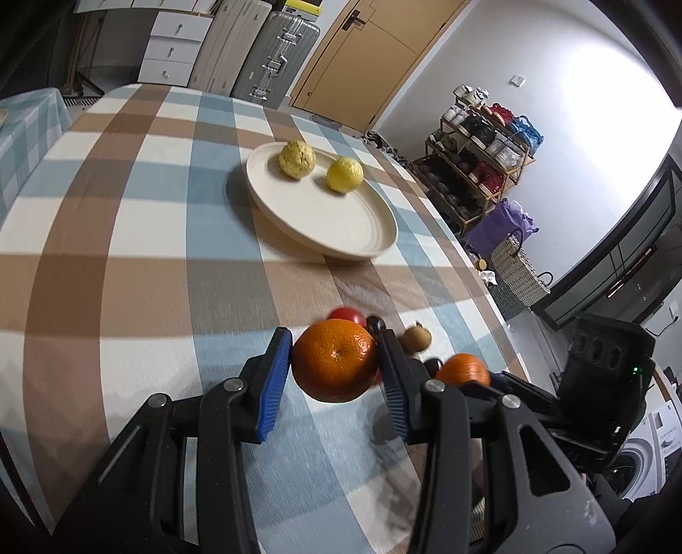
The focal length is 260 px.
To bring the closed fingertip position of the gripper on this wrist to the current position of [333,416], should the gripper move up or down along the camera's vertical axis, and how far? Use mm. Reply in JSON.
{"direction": "down", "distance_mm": 70}

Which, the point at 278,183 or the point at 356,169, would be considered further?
the point at 356,169

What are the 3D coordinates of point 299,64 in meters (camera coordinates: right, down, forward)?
(-0.223, -1.278, 1.284)

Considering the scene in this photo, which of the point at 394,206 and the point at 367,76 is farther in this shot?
the point at 367,76

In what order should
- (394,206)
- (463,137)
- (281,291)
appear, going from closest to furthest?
(281,291) → (394,206) → (463,137)

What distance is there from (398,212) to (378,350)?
352 millimetres

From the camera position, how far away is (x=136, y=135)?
223 mm

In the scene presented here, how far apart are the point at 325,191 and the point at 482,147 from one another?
59.75 inches

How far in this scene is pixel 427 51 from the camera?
178.5 centimetres

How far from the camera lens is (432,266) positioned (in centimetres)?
37.3

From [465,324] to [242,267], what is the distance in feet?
0.965

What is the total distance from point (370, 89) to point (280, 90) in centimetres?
110.9

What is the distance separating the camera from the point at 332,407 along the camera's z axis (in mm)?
166

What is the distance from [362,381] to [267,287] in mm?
120

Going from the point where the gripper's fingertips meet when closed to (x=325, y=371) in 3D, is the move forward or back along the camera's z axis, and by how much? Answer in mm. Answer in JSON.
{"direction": "back", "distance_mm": 24}

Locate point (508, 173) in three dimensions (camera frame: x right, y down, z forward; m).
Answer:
(1.052, -0.562, 1.253)

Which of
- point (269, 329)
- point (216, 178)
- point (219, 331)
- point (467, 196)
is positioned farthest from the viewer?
point (467, 196)

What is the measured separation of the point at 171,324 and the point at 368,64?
2.552 m

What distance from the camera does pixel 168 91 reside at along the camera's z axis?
324mm

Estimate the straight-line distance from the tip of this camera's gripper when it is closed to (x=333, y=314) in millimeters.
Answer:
63

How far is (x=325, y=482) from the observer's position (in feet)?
0.414

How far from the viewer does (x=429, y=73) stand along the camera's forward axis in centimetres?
190.5

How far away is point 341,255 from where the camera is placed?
0.244 m

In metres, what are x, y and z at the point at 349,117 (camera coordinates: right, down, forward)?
(0.149, -1.485, 2.305)

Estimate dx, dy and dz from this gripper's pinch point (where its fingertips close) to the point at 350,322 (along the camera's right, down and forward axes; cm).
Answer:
(0.8, -0.8, -0.5)

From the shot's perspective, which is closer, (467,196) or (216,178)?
(216,178)

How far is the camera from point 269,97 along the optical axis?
4.642 ft
